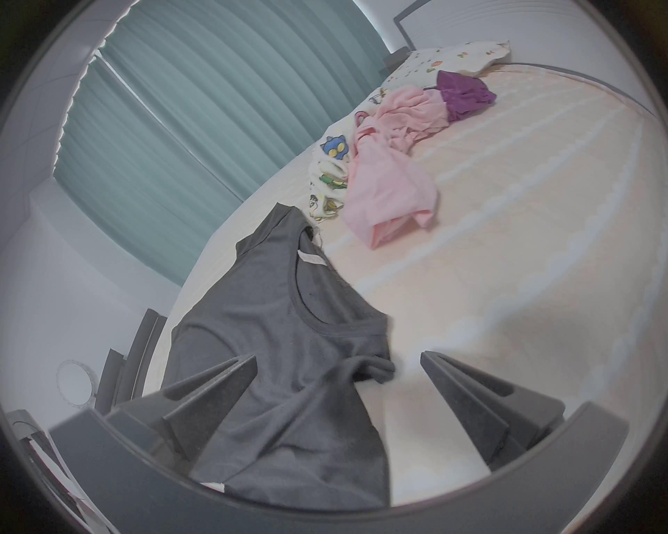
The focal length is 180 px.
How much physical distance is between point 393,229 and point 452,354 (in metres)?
0.117

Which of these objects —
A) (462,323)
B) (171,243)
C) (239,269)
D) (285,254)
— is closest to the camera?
(462,323)

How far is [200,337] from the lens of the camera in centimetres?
30.4

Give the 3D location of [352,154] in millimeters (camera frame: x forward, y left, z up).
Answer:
(230, -27, 162)

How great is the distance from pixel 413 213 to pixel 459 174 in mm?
99

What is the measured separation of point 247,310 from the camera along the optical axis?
247mm

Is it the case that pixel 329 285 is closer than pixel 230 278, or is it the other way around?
pixel 329 285

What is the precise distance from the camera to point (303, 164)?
0.668m

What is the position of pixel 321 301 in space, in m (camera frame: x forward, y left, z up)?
(0.176, 0.012, -0.033)

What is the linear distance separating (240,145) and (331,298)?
1.575 meters

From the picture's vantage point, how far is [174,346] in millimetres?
388

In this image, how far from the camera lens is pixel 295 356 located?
153mm

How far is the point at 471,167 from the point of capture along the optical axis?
159mm

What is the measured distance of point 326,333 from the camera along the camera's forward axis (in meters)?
0.149

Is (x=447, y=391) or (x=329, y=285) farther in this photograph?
(x=329, y=285)

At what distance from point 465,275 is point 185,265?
259.0 cm

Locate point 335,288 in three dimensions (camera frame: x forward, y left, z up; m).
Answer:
(0.170, -0.002, -0.019)

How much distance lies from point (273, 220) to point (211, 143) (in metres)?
1.401

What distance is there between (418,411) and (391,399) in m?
0.019

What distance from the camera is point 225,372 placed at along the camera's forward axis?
64 millimetres

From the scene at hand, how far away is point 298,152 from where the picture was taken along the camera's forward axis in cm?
129.0

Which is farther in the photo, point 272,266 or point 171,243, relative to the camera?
point 171,243

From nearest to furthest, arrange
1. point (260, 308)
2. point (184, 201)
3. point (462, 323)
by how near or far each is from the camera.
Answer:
point (462, 323) < point (260, 308) < point (184, 201)
